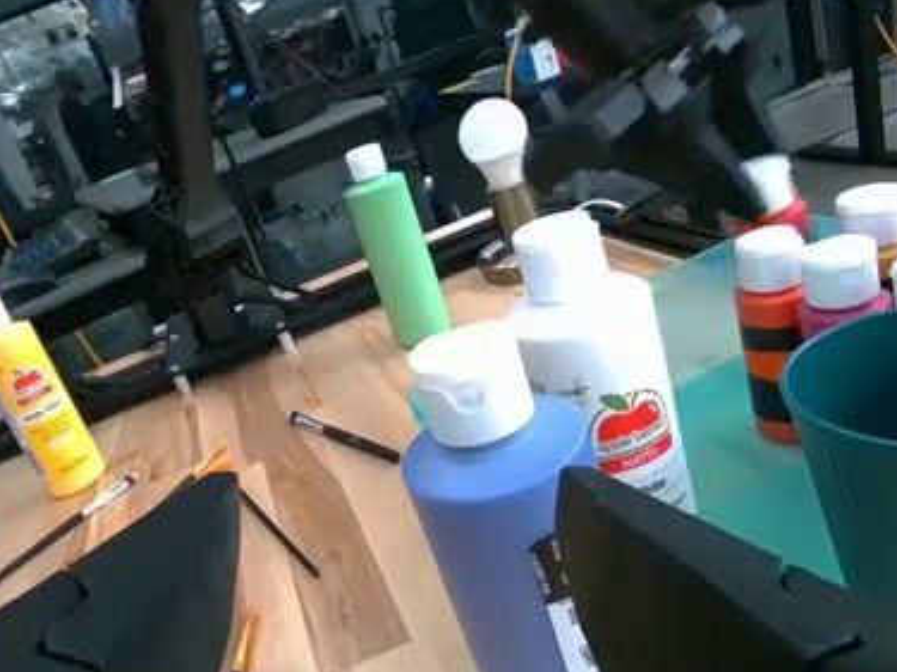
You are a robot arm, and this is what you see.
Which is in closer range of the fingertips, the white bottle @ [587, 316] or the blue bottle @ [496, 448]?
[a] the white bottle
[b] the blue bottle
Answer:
[b]
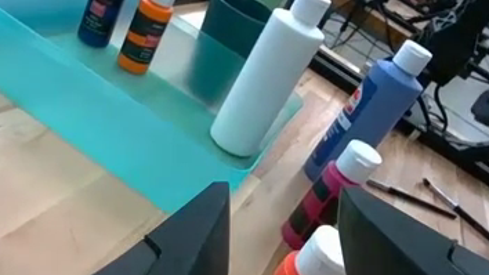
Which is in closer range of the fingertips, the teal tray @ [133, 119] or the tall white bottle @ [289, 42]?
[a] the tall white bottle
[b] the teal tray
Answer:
[b]
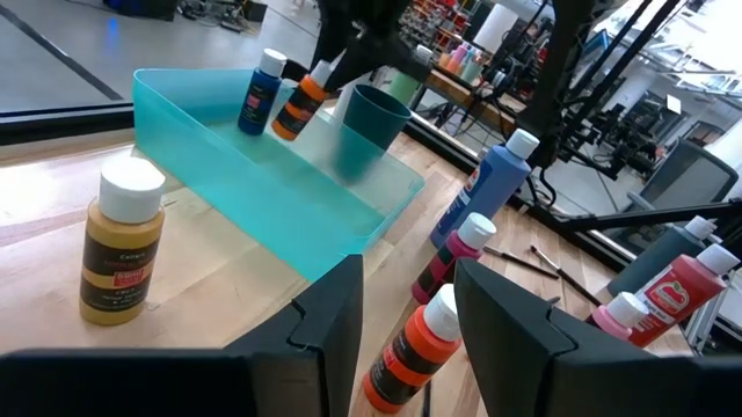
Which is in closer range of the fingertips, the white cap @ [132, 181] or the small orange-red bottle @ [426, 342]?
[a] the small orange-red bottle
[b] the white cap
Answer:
[a]
